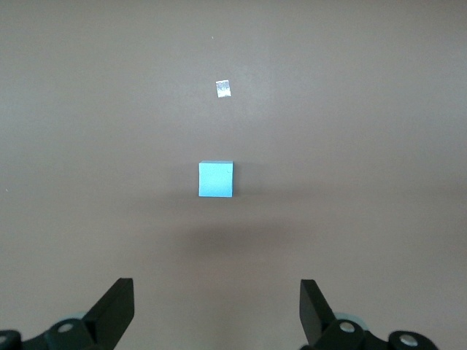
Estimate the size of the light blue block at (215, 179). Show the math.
Real size: about 6.7 cm
Endpoints: (215, 162), (215, 197)
Size in the image = 197 - 162 = 35 px
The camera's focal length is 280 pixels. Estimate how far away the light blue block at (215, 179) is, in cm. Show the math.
Depth = focal length * real size / size in the image = 280 * 6.7 / 35 = 53.6 cm
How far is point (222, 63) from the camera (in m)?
0.53
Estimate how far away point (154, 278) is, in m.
0.61
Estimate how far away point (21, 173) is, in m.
0.57
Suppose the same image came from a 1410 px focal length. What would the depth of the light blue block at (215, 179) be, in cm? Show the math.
Depth = focal length * real size / size in the image = 1410 * 6.7 / 35 = 269.9 cm
